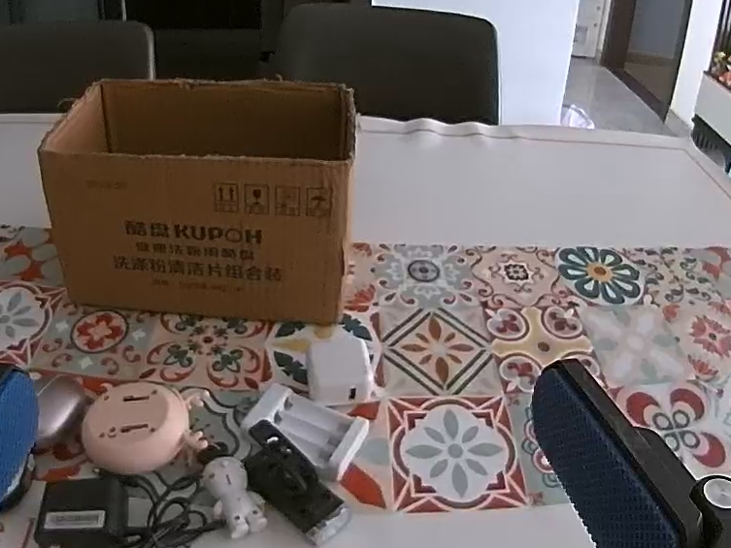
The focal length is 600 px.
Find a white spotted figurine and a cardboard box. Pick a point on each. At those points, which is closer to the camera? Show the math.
White spotted figurine: pixel (244, 513), depth ≈ 31.4 cm
Cardboard box: pixel (195, 198), depth ≈ 41.8 cm
Depths: 31.4 < 41.8
Answer: white spotted figurine
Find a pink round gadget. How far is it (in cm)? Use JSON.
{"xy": [136, 426], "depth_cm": 34.7}
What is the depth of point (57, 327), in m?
0.47
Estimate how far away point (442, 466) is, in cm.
35.8
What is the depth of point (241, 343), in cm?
46.1
